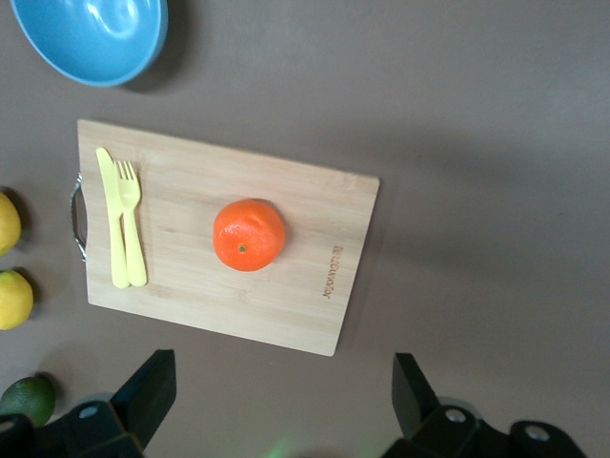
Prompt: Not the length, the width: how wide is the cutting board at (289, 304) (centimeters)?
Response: 32.7 centimeters.

